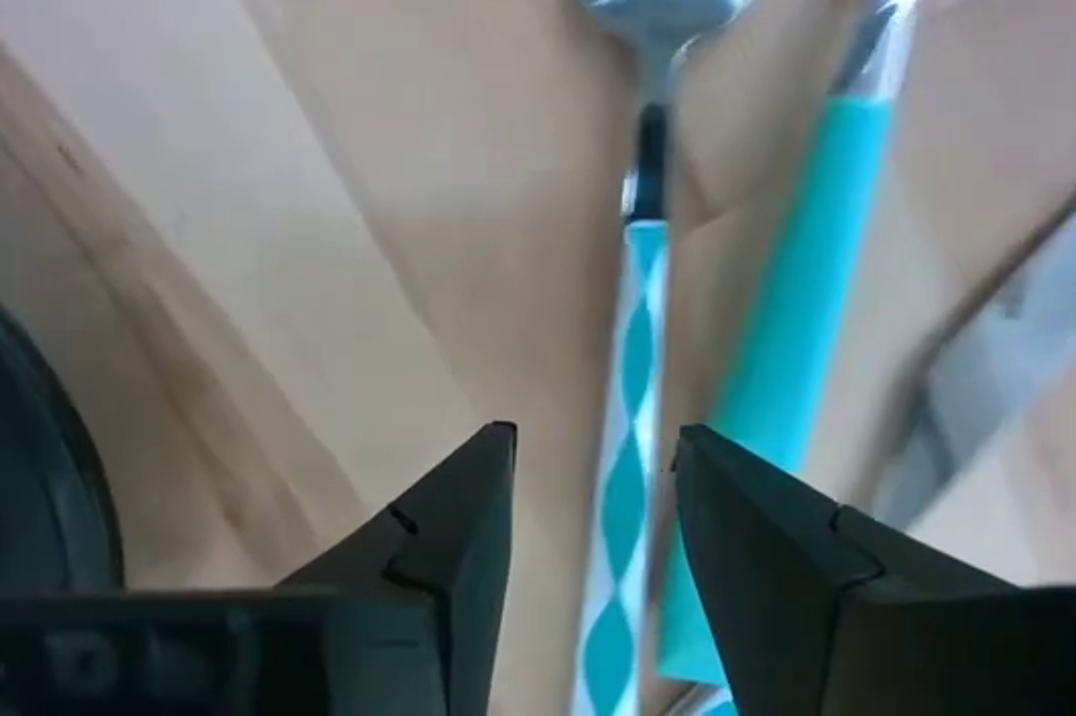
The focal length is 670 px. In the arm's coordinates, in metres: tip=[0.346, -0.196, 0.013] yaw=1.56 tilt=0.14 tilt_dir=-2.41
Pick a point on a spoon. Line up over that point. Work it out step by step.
Spoon: at (625, 371)
Spot straight below the gripper: (607, 421)
Error right in the image ~ 0.004 m
Error up in the image ~ 0.010 m
Image right, in the arm's axes = (cos(yaw), sin(yaw)) = (cos(1.56), sin(1.56)) = (0.011, 1.000)
Image up, in the arm's axes = (-sin(yaw), cos(yaw)) = (-1.000, 0.011)
Move = error right * image right + error up * image up = 0.004 * (0.011, 1.000) + 0.010 * (-1.000, 0.011) = (-0.010, 0.004) m
New position = tip + move = (0.346, -0.196) + (-0.010, 0.004) = (0.336, -0.192) m
Length of the move = sqrt((-0.010)**2 + 0.004**2) = 0.011 m
Already lined up (within 0.02 m)? 0.011 < 0.02, so yes
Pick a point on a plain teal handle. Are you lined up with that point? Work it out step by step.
Plain teal handle: at (792, 332)
Spot straight below the gripper: (607, 421)
Error right in the image ~ 0.033 m
Error up in the image ~ 0.019 m
Image right, in the arm's axes = (cos(yaw), sin(yaw)) = (cos(1.56), sin(1.56)) = (0.011, 1.000)
Image up, in the arm's axes = (-sin(yaw), cos(yaw)) = (-1.000, 0.011)
Move = error right * image right + error up * image up = 0.033 * (0.011, 1.000) + 0.019 * (-1.000, 0.011) = (-0.019, 0.033) m
New position = tip + move = (0.346, -0.196) + (-0.019, 0.033) = (0.327, -0.163) m
Length of the move = sqrt((-0.019)**2 + 0.033**2) = 0.038 m
Lined up (within 0.02 m)? 0.038 >= 0.02, so no
